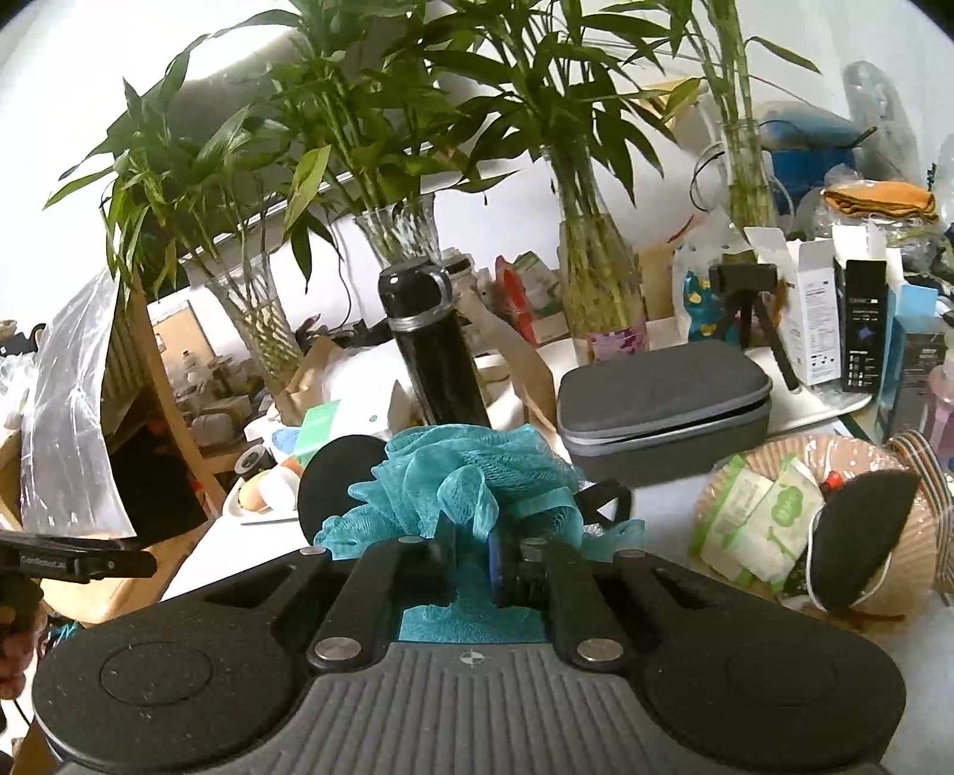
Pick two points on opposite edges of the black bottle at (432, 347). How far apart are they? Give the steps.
Actual span ≈ 6.1 cm
Opposite edges: (402, 356), (464, 339)
Span in pixels = √((464 − 402)² + (356 − 339)²) = 64 px
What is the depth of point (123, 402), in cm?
64.5
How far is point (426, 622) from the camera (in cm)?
10.9
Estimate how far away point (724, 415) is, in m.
0.34
